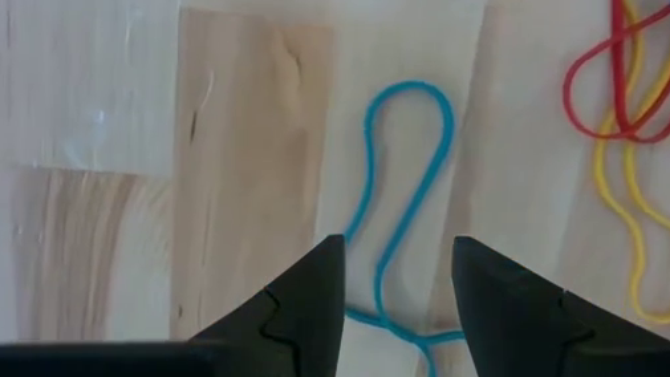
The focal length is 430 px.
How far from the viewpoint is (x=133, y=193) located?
13.0 cm

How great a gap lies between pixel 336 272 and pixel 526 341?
0.119ft

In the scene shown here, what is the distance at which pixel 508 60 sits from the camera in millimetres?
131

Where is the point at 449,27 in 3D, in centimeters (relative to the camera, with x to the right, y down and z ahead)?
(3.4, -4.8, 12.6)

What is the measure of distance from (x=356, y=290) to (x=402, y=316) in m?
0.021

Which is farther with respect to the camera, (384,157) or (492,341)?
(384,157)

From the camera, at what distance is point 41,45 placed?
11.7cm

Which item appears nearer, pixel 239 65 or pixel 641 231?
pixel 239 65

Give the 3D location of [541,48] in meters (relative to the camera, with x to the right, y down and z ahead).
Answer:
(0.066, -0.044, 0.131)

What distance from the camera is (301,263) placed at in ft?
0.288

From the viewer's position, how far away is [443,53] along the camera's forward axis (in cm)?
12.8

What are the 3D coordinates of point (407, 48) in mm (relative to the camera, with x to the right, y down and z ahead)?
(22, -42, 127)

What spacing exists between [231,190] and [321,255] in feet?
0.170

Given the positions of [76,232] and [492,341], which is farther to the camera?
[76,232]

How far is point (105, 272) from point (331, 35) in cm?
9.9

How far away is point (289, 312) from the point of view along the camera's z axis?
0.067m

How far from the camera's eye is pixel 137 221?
132mm

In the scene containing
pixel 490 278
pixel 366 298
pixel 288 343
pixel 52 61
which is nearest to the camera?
pixel 288 343

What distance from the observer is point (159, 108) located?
0.124m

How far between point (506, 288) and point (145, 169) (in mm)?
104

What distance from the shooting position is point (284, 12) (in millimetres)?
120

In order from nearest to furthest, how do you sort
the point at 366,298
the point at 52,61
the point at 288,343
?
the point at 288,343, the point at 52,61, the point at 366,298

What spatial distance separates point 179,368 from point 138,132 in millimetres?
104
